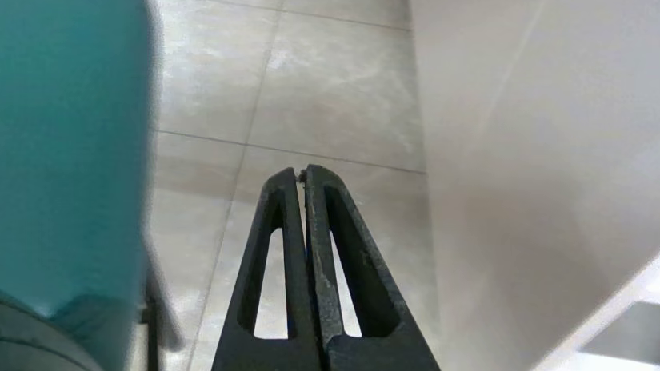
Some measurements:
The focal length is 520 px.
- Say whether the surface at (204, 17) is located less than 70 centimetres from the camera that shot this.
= Nope
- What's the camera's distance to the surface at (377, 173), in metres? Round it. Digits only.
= 1.11
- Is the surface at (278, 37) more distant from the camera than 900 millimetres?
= Yep
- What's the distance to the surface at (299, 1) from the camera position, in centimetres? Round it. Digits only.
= 151
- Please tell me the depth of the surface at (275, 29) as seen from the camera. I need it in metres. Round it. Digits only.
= 1.41
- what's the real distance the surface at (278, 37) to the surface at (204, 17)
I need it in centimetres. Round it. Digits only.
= 22
